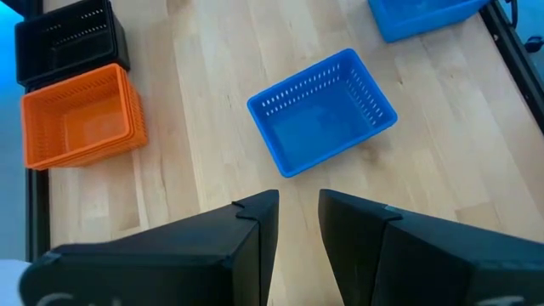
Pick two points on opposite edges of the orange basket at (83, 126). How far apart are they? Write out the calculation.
True size ≈ 12.2 cm
Edge pixels: (66, 81), (93, 161)
Size in pixels = √((93 - 66)² + (161 - 81)²) = 84 px
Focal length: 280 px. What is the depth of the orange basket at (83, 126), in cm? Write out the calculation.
Distance from the camera = focal length × true size / size in pixels = 280 × 12.2 / 84 = 40.7 cm
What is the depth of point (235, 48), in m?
0.460
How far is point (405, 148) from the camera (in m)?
0.389
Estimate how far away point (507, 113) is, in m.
0.385
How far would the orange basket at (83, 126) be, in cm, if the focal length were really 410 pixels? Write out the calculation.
Distance from the camera = focal length × true size / size in pixels = 410 × 12.2 / 84 = 59.5 cm
